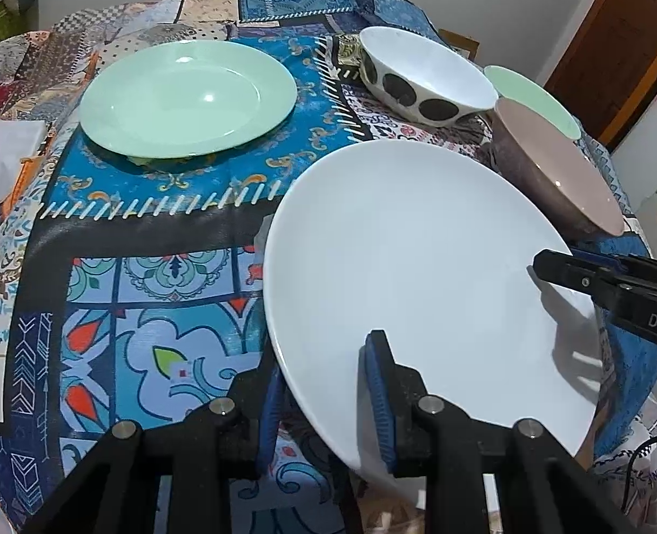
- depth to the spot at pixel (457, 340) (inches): 6
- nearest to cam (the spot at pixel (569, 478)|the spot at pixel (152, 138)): spot at pixel (569, 478)
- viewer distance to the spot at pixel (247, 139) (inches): 8
